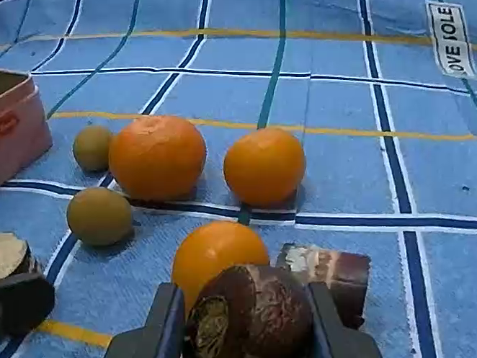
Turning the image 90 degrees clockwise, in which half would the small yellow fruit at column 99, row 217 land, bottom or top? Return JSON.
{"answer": "top"}

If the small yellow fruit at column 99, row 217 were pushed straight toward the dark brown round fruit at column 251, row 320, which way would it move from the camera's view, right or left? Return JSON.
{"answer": "right"}

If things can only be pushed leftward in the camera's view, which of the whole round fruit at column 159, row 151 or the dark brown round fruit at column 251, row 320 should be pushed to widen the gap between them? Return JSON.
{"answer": "the whole round fruit"}

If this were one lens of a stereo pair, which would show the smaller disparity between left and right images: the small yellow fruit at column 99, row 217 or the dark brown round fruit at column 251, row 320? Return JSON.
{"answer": "the small yellow fruit"}

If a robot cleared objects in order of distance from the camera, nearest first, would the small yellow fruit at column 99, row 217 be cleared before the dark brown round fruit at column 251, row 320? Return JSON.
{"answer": "no"}

